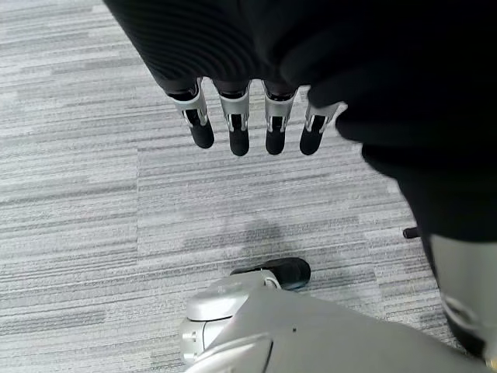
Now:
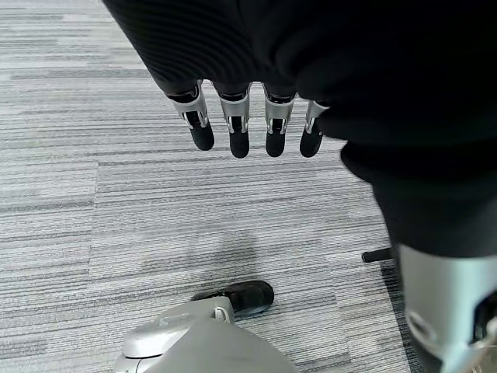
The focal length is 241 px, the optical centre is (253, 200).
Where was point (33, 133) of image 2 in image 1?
[77, 124]
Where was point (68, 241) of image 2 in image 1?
[117, 222]
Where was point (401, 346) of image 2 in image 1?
[446, 323]
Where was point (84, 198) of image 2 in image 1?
[127, 182]
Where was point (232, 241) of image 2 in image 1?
[266, 219]
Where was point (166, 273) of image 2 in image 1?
[206, 250]
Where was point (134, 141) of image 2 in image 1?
[168, 125]
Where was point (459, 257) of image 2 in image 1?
on the gripper
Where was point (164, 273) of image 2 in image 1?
[204, 250]
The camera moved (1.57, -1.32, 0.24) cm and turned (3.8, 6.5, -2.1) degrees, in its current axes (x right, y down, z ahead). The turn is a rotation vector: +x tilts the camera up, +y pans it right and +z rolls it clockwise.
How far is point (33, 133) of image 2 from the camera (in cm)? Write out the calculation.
Match in image 1: (77, 124)
Lens distortion: small
With the camera's turn undone = (77, 124) rotated by (-3.8, -6.5, 2.1) degrees = (38, 128)
Shift in x = 38 - 33 = 5 px, too small to triangulate
Estimated depth: about 64.0 cm
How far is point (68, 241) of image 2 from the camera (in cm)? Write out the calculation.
Match in image 1: (117, 222)
Lens distortion: small
With the camera's turn undone = (117, 222) rotated by (-3.8, -6.5, 2.1) degrees = (76, 235)
Shift in x = 76 - 68 = 8 px, too small to triangulate
Estimated depth: about 56.2 cm
